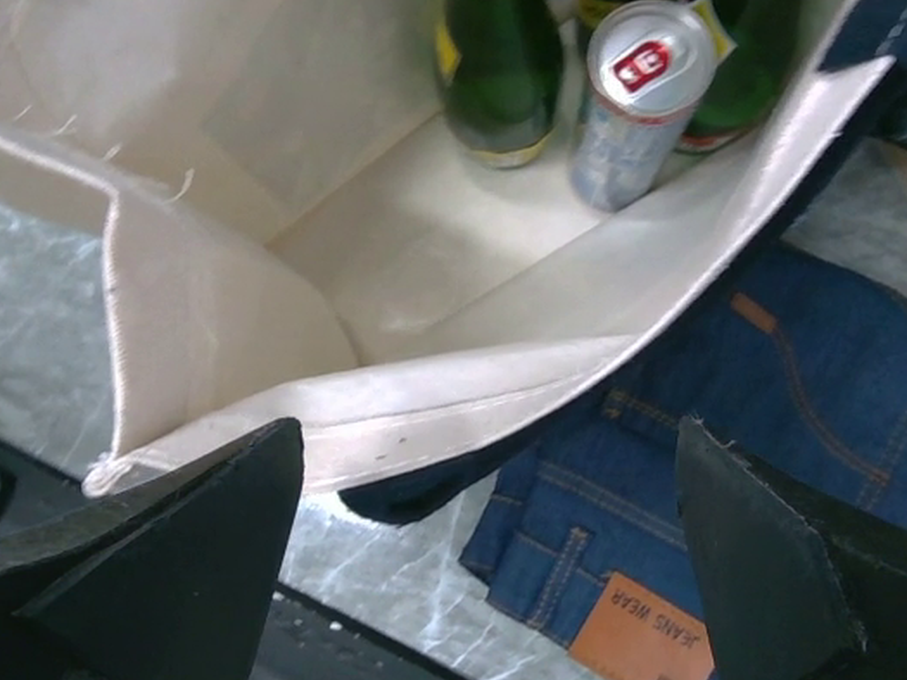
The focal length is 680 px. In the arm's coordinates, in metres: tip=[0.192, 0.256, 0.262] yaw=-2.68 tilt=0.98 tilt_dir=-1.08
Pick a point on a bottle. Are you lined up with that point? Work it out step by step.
Bottle: at (498, 42)
Spot straight below the gripper: (493, 436)
Offset right in the picture ≈ -0.007 m
Offset up in the picture ≈ 0.166 m
Picture right, in the arm's axes = (cos(yaw), sin(yaw)) = (cos(-2.68), sin(-2.68)) = (-0.895, -0.445)
Picture up, in the arm's axes = (-sin(yaw), cos(yaw)) = (0.445, -0.895)
Move = offset right * picture right + offset up * picture up = -0.007 * (-0.895, -0.445) + 0.166 * (0.445, -0.895) = (0.080, -0.145) m
Goal = tip + move = (0.192, 0.256) + (0.080, -0.145) = (0.272, 0.111) m
Distance to move = sqrt(0.080^2 + (-0.145)^2) = 0.166 m
Lined up (within 0.02 m)? 0.166 >= 0.02, so no
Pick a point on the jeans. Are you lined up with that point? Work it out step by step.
Jeans: at (859, 390)
Spot straight below the gripper: (493, 436)
Offset right in the picture ≈ 0.184 m
Offset up in the picture ≈ 0.021 m
Picture right, in the arm's axes = (cos(yaw), sin(yaw)) = (cos(-2.68), sin(-2.68)) = (-0.895, -0.445)
Picture up, in the arm's axes = (-sin(yaw), cos(yaw)) = (0.445, -0.895)
Move = offset right * picture right + offset up * picture up = 0.184 * (-0.895, -0.445) + 0.021 * (0.445, -0.895) = (-0.155, -0.101) m
Goal = tip + move = (0.192, 0.256) + (-0.155, -0.101) = (0.037, 0.155) m
Distance to move = sqrt((-0.155)^2 + (-0.101)^2) = 0.185 m
Lined up (within 0.02 m)? 0.185 >= 0.02, so no
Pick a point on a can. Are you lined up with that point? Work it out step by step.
Can: at (652, 50)
Spot straight below the gripper: (493, 436)
Offset right in the picture ≈ 0.058 m
Offset up in the picture ≈ 0.158 m
Picture right, in the arm's axes = (cos(yaw), sin(yaw)) = (cos(-2.68), sin(-2.68)) = (-0.895, -0.445)
Picture up, in the arm's axes = (-sin(yaw), cos(yaw)) = (0.445, -0.895)
Move = offset right * picture right + offset up * picture up = 0.058 * (-0.895, -0.445) + 0.158 * (0.445, -0.895) = (0.018, -0.167) m
Goal = tip + move = (0.192, 0.256) + (0.018, -0.167) = (0.210, 0.089) m
Distance to move = sqrt(0.018^2 + (-0.167)^2) = 0.168 m
Lined up (within 0.02 m)? 0.168 >= 0.02, so no
